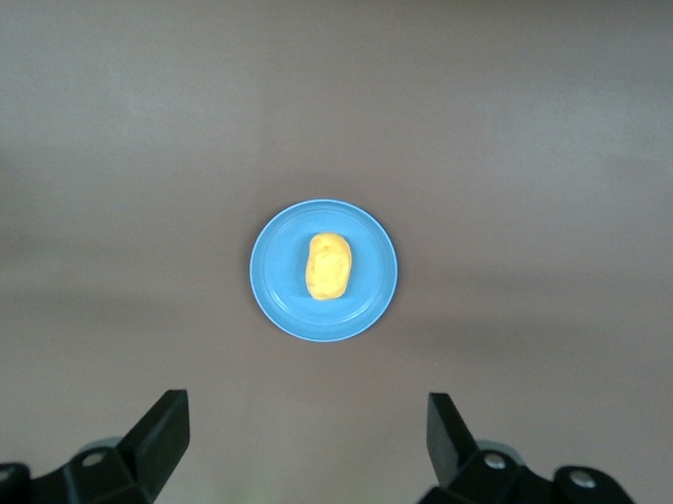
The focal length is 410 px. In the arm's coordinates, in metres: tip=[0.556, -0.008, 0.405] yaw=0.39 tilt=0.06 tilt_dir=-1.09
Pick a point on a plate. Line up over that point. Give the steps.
Plate: at (279, 257)
Where the gripper would land: (326, 251)
Gap right in the image ≈ -0.066 m
Gap up in the image ≈ -0.015 m
Image right, in the arm's axes = (cos(yaw), sin(yaw)) = (cos(0.39), sin(0.39)) = (0.925, 0.380)
Image up, in the arm's axes = (-sin(yaw), cos(yaw)) = (-0.380, 0.925)
Move = gap right · image right + gap up · image up = -0.066 · (0.925, 0.380) + (-0.015) · (-0.380, 0.925) = (-0.055, -0.039) m
Target = tip + move = (0.556, -0.008) + (-0.055, -0.039) = (0.501, -0.047) m
Distance to move = √((-0.055)² + (-0.039)²) = 0.067 m
Lined up already (within 0.02 m)? 0.067 ≥ 0.02, so no
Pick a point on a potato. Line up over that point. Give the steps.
Potato: at (330, 259)
Where the gripper would land: (326, 251)
Gap right in the image ≈ 0.005 m
Gap up in the image ≈ -0.011 m
Image right, in the arm's axes = (cos(yaw), sin(yaw)) = (cos(0.39), sin(0.39)) = (0.925, 0.380)
Image up, in the arm's axes = (-sin(yaw), cos(yaw)) = (-0.380, 0.925)
Move = gap right · image right + gap up · image up = 0.005 · (0.925, 0.380) + (-0.011) · (-0.380, 0.925) = (0.009, -0.008) m
Target = tip + move = (0.556, -0.008) + (0.009, -0.008) = (0.565, -0.016) m
Distance to move = √(0.009² + (-0.008)²) = 0.012 m
Lined up already (within 0.02 m)? 0.012 < 0.02, so yes
